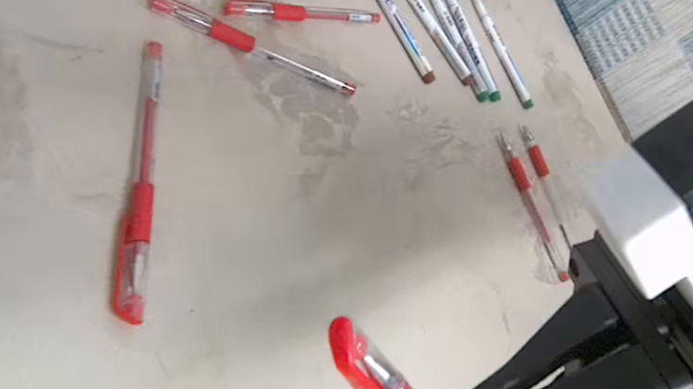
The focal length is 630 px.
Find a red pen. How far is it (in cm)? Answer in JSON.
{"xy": [134, 244], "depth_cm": 29.7}
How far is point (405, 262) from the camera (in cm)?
42.6
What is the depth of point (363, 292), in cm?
38.9
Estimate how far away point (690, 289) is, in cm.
19.2
